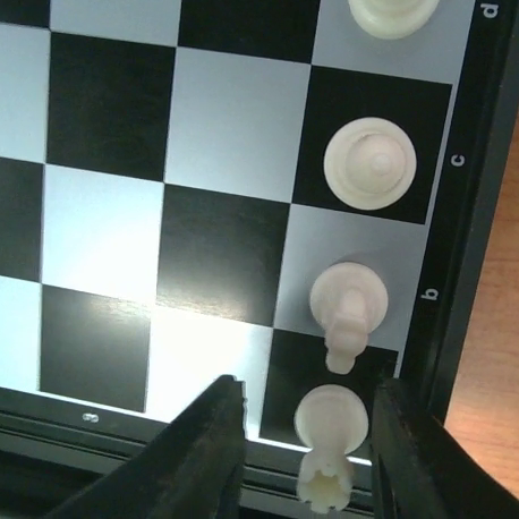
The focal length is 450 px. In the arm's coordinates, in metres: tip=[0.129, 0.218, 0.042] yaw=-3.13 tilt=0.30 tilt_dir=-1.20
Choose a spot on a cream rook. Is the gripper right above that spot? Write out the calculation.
Cream rook: at (329, 423)
Where the gripper would land: (321, 368)
Offset right in the image ~ 0.003 m
Offset up in the image ~ -0.011 m
Image right, in the arm's axes = (cos(yaw), sin(yaw)) = (cos(-3.13), sin(-3.13)) = (-1.000, -0.012)
Image up, in the arm's axes = (-sin(yaw), cos(yaw)) = (0.012, -1.000)
Move = offset right * image right + offset up * image up = 0.003 * (-1.000, -0.012) + (-0.011) * (0.012, -1.000) = (-0.003, 0.011) m
Goal = tip + move = (0.129, 0.218) + (-0.003, 0.011) = (0.126, 0.229) m
Distance to move = sqrt((-0.003)**2 + 0.011**2) = 0.011 m
Lined up (within 0.02 m)? 0.011 < 0.02, so yes
